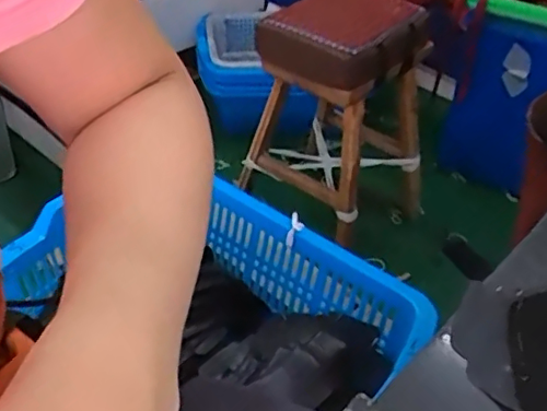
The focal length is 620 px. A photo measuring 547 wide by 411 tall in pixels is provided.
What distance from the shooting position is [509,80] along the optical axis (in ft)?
5.140

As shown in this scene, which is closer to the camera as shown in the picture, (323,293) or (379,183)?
(323,293)

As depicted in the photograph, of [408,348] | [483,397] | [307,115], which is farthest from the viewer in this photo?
[307,115]

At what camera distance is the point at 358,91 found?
3.793 ft

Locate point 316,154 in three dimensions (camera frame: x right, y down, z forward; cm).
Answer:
(10.8, -12.8, 153.8)

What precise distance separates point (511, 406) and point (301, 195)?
3.804ft

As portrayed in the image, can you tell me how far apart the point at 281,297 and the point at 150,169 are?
0.740m

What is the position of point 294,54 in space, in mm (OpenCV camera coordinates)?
(41, -290, 1172)

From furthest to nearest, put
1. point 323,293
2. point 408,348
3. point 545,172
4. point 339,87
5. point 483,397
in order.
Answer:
point 339,87 → point 323,293 → point 408,348 → point 545,172 → point 483,397

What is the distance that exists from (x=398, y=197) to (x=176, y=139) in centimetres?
134.8

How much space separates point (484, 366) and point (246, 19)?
6.088 ft

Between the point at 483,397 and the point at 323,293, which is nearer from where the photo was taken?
the point at 483,397

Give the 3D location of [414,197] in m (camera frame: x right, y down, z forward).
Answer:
(0.363, -0.021, 1.579)

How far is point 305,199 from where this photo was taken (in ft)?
4.697

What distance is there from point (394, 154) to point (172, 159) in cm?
131.0

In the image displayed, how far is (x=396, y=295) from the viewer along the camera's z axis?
0.842 m

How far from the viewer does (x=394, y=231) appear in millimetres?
1605

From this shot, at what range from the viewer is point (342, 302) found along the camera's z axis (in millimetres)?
952

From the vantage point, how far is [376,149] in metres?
1.564

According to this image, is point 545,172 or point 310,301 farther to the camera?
point 310,301

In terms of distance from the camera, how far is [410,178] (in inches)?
61.28

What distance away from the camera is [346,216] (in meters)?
1.337

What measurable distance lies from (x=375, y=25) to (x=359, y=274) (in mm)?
659
